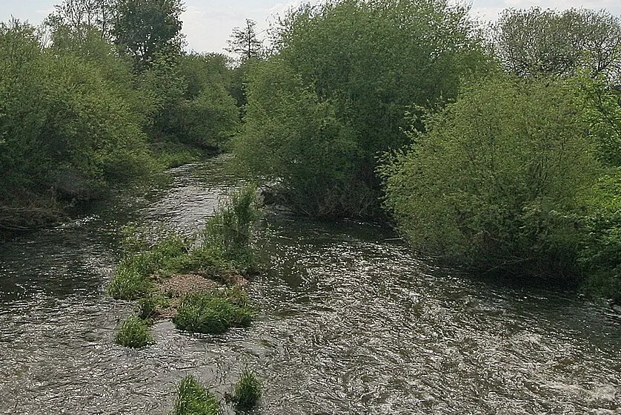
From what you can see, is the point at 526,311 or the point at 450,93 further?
the point at 450,93

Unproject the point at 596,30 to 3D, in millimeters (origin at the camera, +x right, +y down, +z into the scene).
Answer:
(26611, -16763, 67191)

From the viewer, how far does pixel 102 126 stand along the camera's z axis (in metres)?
31.7

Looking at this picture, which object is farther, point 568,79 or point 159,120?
point 159,120

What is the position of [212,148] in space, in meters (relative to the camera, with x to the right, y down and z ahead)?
(-9.35, -5.68, 65.06)

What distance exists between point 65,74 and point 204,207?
31.1 feet

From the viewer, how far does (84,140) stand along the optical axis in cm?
3144

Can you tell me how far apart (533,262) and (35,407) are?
1618cm

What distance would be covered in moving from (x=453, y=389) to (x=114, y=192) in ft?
89.9

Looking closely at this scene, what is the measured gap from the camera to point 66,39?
49.8 metres

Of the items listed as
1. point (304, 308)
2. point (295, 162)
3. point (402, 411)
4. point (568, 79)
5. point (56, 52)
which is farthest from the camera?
point (56, 52)

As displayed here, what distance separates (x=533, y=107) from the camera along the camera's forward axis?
24.0 m

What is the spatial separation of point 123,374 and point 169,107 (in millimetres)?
49939

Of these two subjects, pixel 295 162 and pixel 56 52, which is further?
pixel 56 52

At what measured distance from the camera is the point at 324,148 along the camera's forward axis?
33.8m

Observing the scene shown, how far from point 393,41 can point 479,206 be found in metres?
15.9

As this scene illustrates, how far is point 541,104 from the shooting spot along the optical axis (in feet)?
79.5

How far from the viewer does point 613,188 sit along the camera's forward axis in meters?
21.8

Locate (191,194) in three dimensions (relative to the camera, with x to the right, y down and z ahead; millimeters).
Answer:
(-6793, -789, 39233)

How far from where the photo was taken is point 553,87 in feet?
82.5

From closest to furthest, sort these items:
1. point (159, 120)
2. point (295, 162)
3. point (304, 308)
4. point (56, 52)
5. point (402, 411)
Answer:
point (402, 411)
point (304, 308)
point (295, 162)
point (56, 52)
point (159, 120)

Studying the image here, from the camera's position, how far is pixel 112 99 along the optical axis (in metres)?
35.6

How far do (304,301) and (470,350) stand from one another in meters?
5.35
